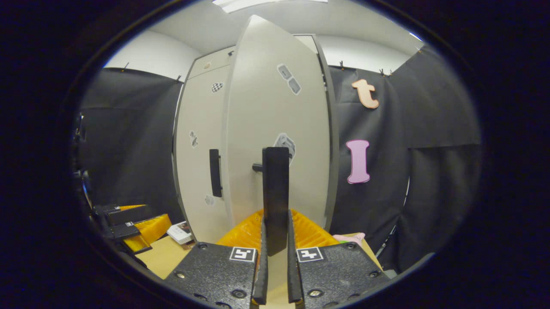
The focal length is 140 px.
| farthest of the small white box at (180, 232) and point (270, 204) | small white box at (180, 232) |
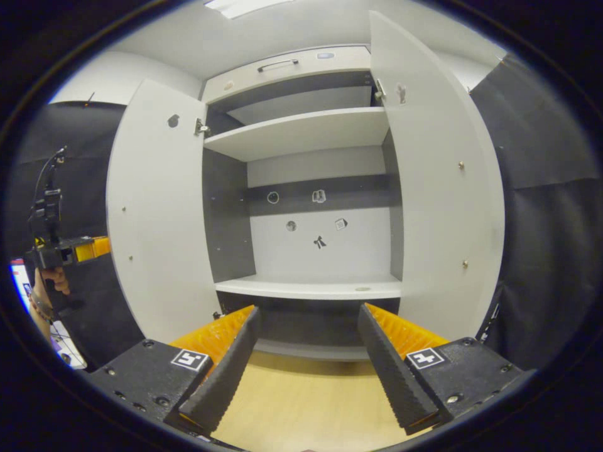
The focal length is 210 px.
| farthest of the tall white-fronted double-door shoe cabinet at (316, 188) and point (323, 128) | tall white-fronted double-door shoe cabinet at (316, 188) |
